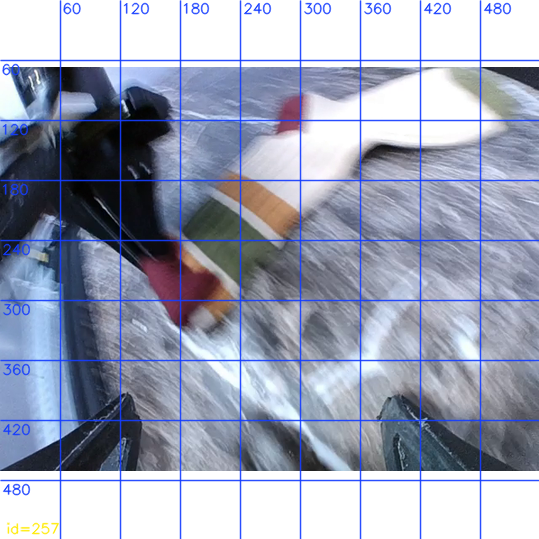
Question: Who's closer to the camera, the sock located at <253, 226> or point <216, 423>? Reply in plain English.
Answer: Point <216, 423> is closer to the camera.

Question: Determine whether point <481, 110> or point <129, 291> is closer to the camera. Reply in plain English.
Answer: I'd say point <481, 110>.

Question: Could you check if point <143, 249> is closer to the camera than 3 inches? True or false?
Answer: false

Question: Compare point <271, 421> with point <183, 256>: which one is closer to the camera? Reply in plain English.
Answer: Point <271, 421> is closest.

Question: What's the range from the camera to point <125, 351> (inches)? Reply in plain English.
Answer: Estimated at 7.0 inches.

